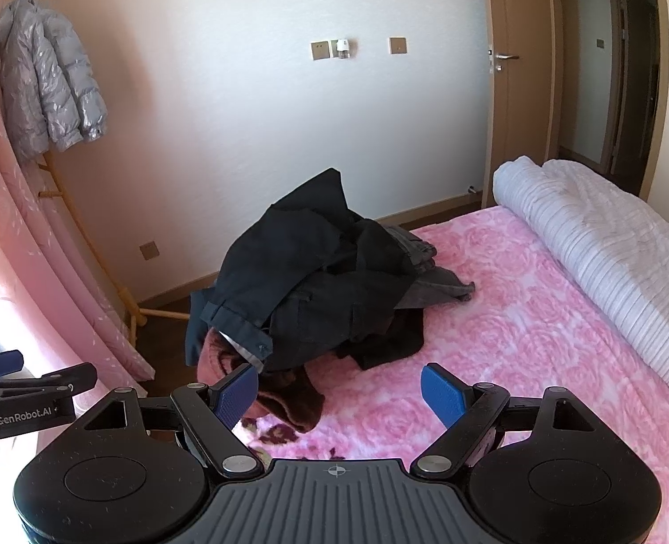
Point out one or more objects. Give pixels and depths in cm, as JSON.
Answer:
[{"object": "rolled white quilt", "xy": [595, 257], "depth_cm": 59.8}, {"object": "grey garment", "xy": [435, 275], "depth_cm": 69.6}, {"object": "blanket", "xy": [515, 337], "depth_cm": 59.9}, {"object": "door", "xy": [515, 93], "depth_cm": 145.6}]

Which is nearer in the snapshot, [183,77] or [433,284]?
[433,284]

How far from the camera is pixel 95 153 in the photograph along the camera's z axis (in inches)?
40.59

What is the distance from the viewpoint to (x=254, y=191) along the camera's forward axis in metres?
1.448

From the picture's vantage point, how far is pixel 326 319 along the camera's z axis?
45.3 cm

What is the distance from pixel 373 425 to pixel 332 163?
1288 mm

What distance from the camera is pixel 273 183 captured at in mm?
1464

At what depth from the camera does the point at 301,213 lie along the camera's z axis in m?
0.584

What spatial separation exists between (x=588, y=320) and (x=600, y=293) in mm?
69

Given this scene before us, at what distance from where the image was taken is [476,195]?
194.5 centimetres

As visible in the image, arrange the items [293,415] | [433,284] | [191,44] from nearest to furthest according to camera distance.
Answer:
[293,415], [433,284], [191,44]

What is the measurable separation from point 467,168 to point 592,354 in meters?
1.563

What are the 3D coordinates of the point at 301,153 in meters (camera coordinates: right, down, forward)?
(-0.148, -0.541, 1.433)

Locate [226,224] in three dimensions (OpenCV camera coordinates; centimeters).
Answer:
(-50.5, -22.7, 148.7)

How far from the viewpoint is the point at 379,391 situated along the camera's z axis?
0.540 metres

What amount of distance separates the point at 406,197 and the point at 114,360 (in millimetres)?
1612

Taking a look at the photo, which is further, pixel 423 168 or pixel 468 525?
pixel 423 168

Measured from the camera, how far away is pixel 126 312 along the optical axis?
120.2cm
